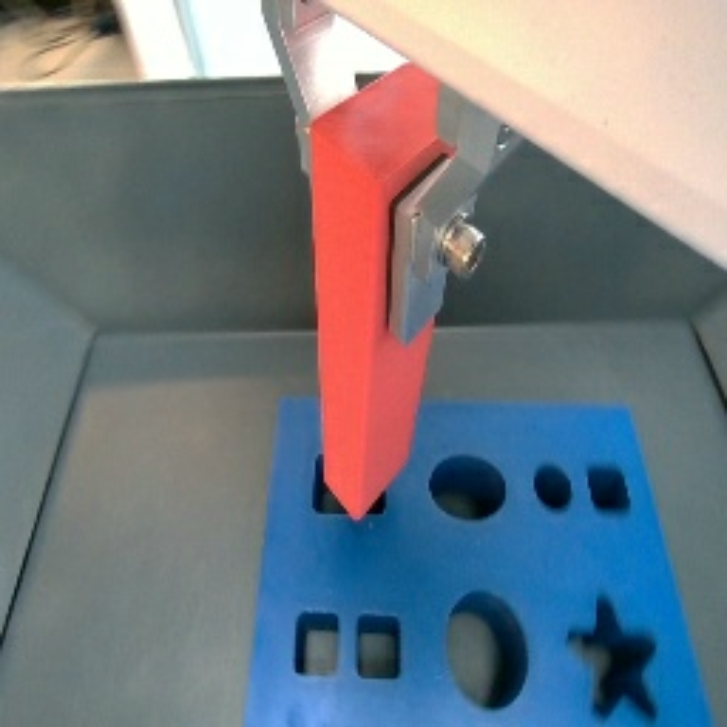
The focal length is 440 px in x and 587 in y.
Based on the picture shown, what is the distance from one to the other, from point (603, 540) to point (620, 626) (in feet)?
0.111

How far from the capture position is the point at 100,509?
315mm

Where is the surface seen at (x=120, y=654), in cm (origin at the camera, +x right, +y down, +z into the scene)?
(-14.8, 13.8, 27.7)

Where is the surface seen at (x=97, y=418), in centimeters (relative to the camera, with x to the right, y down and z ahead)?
(-20.2, 3.3, 34.5)

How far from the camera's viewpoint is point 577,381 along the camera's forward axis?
0.352 meters

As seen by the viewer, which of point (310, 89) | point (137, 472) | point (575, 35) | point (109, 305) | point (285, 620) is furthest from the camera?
point (109, 305)

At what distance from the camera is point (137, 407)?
349 mm

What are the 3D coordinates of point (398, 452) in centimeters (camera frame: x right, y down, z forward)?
(2.2, 3.4, 22.2)

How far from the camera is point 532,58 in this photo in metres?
0.066

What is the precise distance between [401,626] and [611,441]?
0.158 m

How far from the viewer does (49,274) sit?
0.344 m

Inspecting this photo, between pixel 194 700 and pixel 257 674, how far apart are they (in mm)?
69

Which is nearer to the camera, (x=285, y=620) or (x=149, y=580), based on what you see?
(x=285, y=620)

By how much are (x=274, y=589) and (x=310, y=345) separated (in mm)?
165

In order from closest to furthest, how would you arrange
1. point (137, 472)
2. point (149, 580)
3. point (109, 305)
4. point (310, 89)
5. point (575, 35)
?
point (575, 35) → point (310, 89) → point (149, 580) → point (137, 472) → point (109, 305)

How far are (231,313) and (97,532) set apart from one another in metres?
0.155

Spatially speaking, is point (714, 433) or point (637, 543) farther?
point (714, 433)

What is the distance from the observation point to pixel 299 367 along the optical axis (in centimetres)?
36.2

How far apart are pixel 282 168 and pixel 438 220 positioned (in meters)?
0.219

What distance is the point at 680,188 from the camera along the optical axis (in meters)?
0.060

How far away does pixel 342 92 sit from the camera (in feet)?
0.416

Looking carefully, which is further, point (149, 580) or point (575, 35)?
point (149, 580)

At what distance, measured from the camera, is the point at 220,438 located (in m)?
0.337
